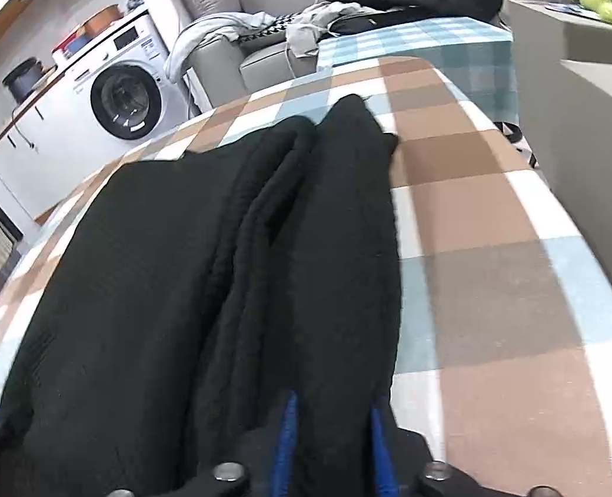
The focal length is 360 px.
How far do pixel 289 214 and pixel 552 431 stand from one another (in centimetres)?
16.8

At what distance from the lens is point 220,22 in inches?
64.36

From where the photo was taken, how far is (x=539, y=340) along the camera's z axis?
0.374 ft

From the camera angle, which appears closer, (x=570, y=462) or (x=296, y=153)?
(x=570, y=462)

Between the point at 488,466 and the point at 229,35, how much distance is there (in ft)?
6.668

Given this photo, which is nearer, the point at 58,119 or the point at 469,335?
the point at 469,335

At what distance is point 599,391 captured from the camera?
89 millimetres

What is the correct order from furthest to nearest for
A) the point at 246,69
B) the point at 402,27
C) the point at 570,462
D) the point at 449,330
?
the point at 246,69
the point at 402,27
the point at 449,330
the point at 570,462

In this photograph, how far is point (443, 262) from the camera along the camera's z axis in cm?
16.0

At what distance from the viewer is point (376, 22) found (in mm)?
1415

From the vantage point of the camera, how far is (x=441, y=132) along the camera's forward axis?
0.255 meters

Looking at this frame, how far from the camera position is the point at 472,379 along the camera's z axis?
0.114 meters

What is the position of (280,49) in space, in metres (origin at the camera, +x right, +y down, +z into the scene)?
(-0.141, -1.054, 1.672)

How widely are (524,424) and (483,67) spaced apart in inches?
43.37

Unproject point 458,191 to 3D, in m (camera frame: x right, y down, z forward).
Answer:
(0.088, -0.036, 0.196)

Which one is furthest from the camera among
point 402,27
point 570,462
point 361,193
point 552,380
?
point 402,27

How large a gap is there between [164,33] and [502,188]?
7.522 feet

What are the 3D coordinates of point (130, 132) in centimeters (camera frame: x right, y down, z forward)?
(-114.2, -80.4, 208.6)

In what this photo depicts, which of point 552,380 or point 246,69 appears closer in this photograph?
point 552,380

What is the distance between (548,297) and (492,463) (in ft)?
0.246

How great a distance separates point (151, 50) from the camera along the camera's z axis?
181.7 cm

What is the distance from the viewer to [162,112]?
6.679 feet

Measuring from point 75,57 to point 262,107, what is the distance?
2.268 metres
